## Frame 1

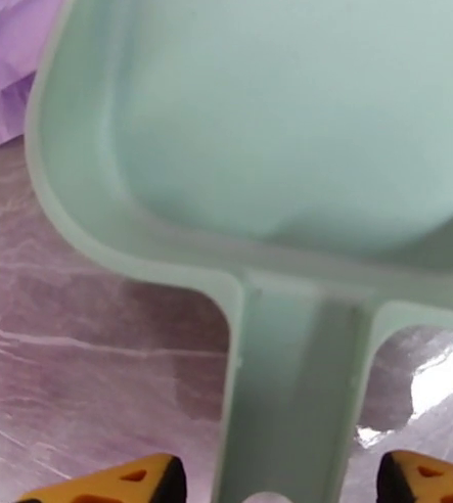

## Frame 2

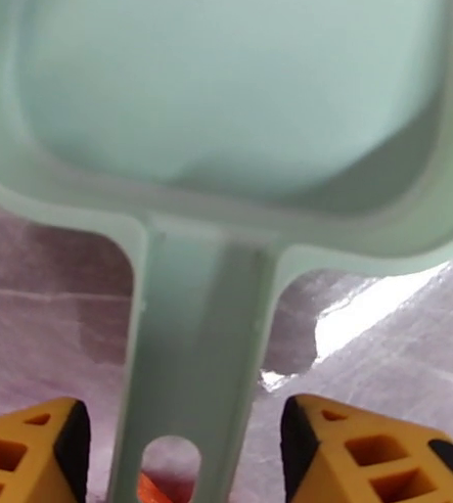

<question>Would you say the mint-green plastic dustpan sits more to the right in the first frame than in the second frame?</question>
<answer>yes</answer>
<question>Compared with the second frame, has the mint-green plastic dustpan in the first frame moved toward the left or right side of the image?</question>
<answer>right</answer>
